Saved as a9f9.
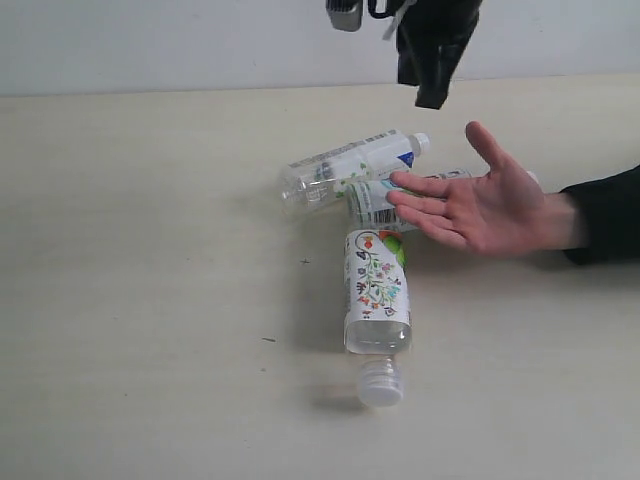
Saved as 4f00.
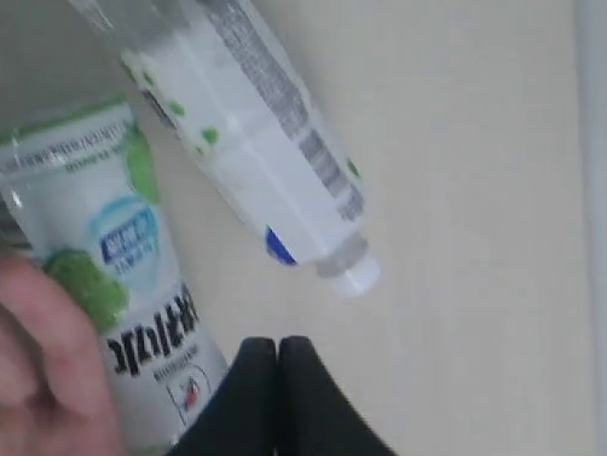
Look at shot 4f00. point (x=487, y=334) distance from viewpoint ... 0.41 m
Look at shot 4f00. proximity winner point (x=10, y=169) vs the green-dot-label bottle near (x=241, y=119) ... Point (x=10, y=169)
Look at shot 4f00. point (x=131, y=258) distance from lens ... 0.23 m
